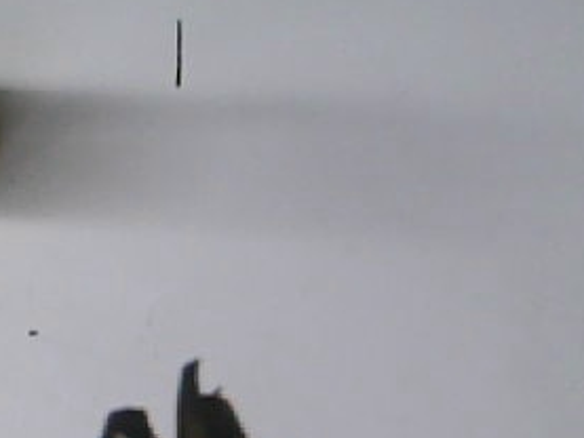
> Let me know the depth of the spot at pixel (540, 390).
38.6 cm
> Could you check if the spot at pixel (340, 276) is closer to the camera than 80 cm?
Yes
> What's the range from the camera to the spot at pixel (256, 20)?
46.0 cm
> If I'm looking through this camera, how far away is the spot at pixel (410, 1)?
48.1 cm
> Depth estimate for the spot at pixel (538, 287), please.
41.0 cm
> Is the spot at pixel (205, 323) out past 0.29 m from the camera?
Yes
